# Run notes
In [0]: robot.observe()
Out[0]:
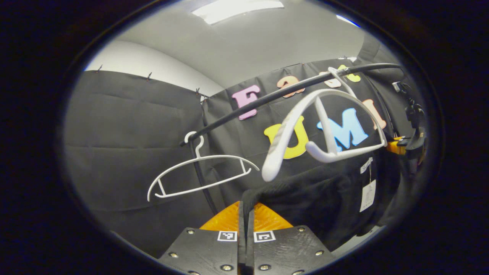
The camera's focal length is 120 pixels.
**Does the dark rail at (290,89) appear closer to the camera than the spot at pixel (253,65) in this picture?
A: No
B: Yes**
B

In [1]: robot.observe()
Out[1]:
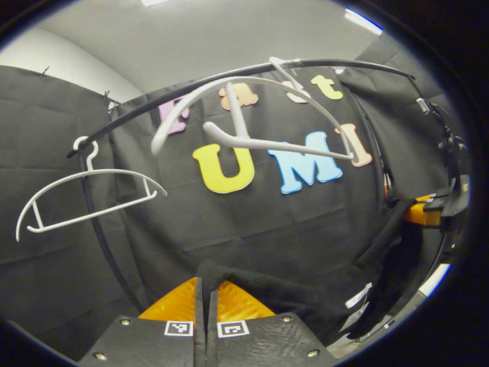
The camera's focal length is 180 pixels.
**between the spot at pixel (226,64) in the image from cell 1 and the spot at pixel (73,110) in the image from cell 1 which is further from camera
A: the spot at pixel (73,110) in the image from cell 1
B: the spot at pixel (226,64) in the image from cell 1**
B

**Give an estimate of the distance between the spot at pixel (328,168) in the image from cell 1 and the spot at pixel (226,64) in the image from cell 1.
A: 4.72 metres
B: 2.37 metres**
B

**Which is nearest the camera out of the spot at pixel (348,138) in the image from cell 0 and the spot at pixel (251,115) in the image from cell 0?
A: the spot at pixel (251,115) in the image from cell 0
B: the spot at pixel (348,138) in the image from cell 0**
B

